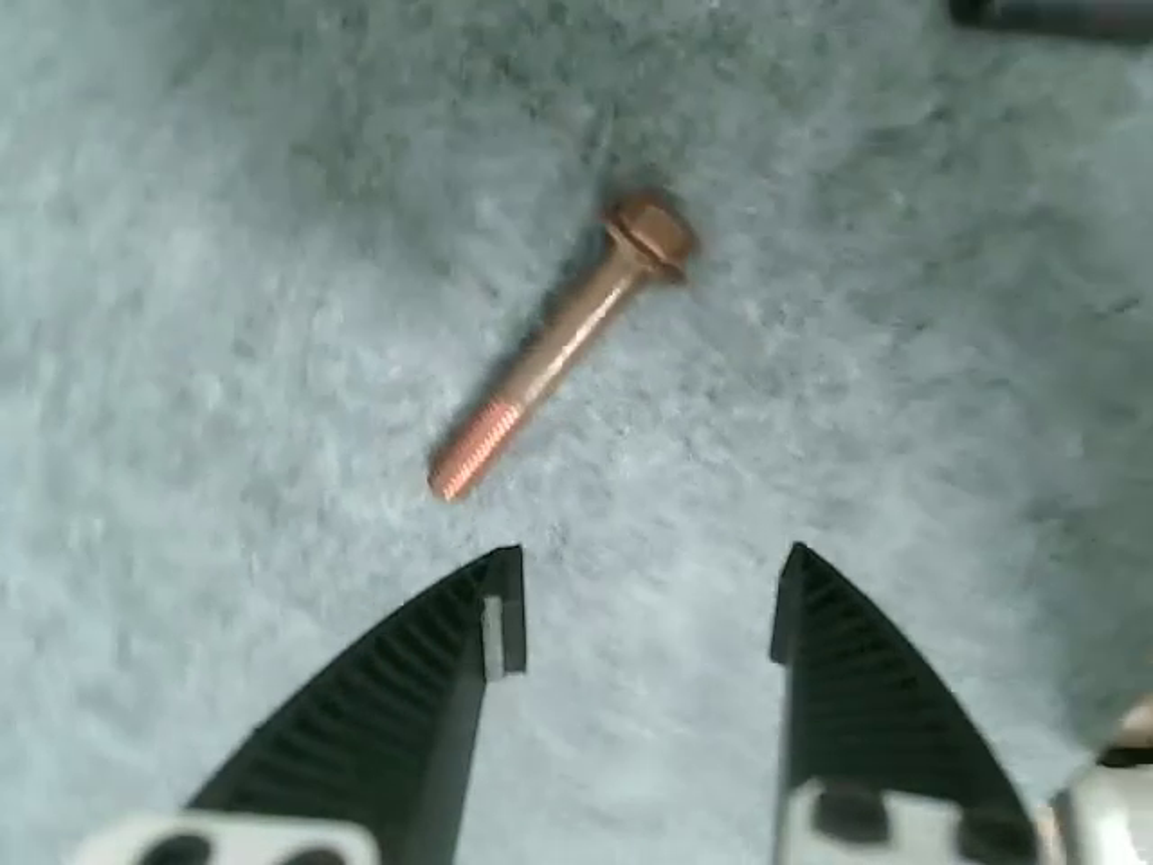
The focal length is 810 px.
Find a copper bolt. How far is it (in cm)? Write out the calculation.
Position in the image: (557, 343)
Edges: (452, 436), (676, 214)
Apparent size = sqrt((676 - 452)**2 + (436 - 214)**2) = 315 px
Actual size ~ 6.5 cm
Depth = focal length * actual size / apparent size = 810 * 6.5 / 315 = 16.7 cm
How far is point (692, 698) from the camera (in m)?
0.21
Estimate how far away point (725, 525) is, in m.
0.19
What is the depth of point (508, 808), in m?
0.22
